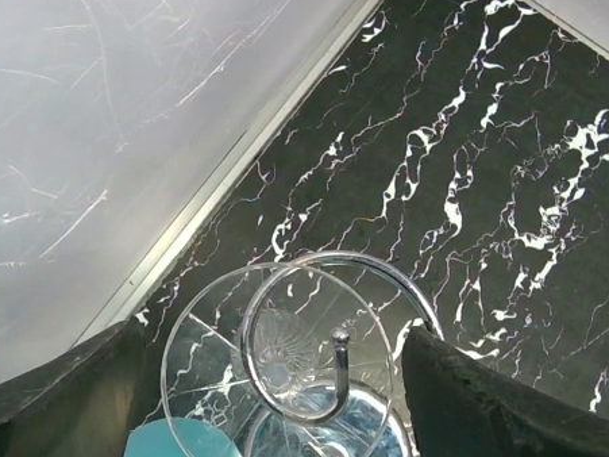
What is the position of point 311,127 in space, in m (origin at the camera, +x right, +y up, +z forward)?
(0.006, 0.094, 0.509)

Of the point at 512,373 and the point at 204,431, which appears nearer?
the point at 204,431

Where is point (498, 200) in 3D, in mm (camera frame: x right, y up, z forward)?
(183, 25, 511)

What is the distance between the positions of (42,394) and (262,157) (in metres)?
0.420

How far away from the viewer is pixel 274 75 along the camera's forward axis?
1.625 feet

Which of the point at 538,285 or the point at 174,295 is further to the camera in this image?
the point at 538,285

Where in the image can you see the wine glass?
(219,386)

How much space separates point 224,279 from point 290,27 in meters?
0.221

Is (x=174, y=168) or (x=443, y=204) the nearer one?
(x=174, y=168)

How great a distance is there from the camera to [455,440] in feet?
0.334

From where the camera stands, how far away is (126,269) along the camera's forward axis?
18.03 inches

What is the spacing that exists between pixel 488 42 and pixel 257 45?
0.264 m

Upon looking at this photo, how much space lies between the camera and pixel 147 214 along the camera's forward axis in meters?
0.428

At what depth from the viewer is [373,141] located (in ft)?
1.680

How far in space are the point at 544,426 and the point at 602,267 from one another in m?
0.494

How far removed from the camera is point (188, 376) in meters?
0.446

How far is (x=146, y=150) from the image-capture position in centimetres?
35.1

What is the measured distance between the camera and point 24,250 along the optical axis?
0.948 ft
